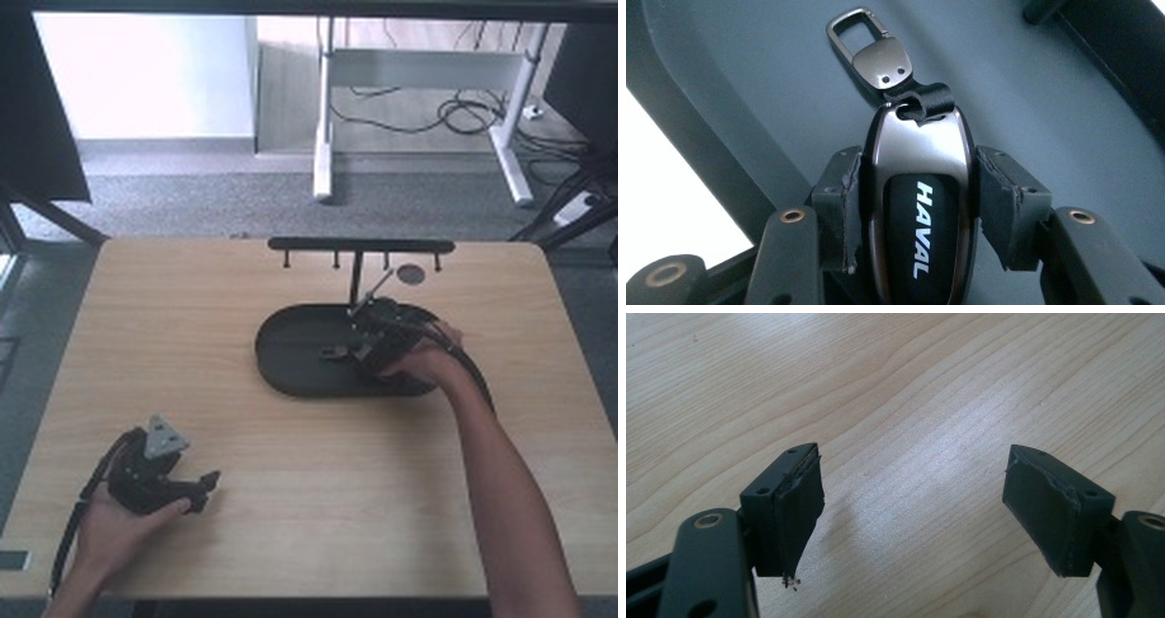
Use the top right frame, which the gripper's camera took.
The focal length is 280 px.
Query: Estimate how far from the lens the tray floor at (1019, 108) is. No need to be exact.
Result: 12cm.
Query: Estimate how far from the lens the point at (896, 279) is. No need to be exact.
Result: 9cm.
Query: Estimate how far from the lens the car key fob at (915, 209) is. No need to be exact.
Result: 9cm.
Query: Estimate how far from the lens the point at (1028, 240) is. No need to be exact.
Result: 7cm.
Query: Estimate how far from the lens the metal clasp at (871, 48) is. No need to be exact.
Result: 12cm.
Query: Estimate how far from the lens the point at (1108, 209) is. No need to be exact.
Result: 12cm.
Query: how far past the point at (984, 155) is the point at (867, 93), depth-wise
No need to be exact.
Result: 3cm.
